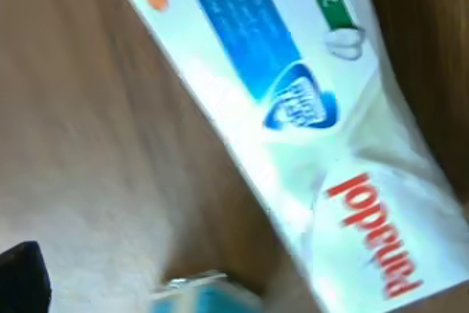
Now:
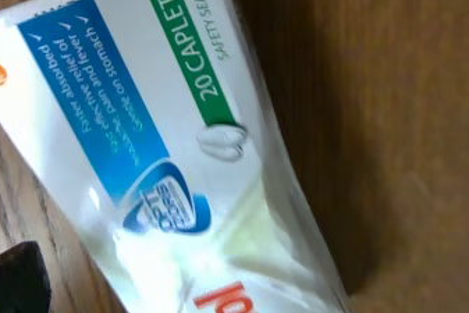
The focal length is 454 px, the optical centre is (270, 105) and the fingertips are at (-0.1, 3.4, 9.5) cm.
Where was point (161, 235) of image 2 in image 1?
[297, 131]
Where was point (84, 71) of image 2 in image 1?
out of view
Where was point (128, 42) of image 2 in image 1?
out of view
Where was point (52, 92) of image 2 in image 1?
[203, 10]
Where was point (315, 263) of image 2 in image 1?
[429, 155]
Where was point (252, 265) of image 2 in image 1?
[375, 155]
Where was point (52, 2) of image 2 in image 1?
out of view
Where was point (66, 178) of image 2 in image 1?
[216, 85]
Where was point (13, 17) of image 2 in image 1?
out of view
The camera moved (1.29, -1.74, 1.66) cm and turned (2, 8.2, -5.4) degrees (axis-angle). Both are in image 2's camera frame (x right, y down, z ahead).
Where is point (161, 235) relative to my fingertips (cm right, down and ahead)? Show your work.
Same point in image 1: (297, 131)
Lens distortion: small
With the camera's turn undone = (297, 131) rotated by (-2, -8.2, 5.4) degrees = (229, 146)
Disparity in y = 146 - 235 = -89 px
Pixels from centre = 146 - 105 = 41 px
Depth = (focal length * move down - pixels from centre * move ahead) / disparity = (454 * (-1.74) - 41 * 1.66) / (-89) = (-789.96 - 68.06) / (-89) = -858.02 / (-89) = 9.6 cm
Right of the camera = (x - centre x) * depth / focal length = (161 - 270) * 9.6 / 454 = -2.3 cm
Down from the camera = (y - centre y) * depth / focal length = (235 - 105) * 9.6 / 454 = 2.7 cm
Offset = (right, down, depth) - fingertips = (-2.3, 2.7, 9.6) - (-0.1, 3.4, 9.5) = (-2.2, -0.7, 0.1) cm
Between the fingers? maybe
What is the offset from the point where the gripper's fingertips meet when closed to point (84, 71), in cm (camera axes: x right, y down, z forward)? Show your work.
Same point in image 1: out of view, so can't triangulate
Depth by eye ≈ 8.2 cm
Right of the camera = (x - centre x) * depth / focal length = (84 - 270) * 8.2 / 454 = -3.4 cm
Down from the camera = (y - centre y) * depth / focal length = (71 - 105) * 8.2 / 454 = -0.6 cm
Offset = (right, down, depth) - fingertips = (-3.4, -0.6, 8.2) - (-0.1, 3.4, 9.5) = (-3.3, -4.0, -1.3) cm
Between the fingers? no
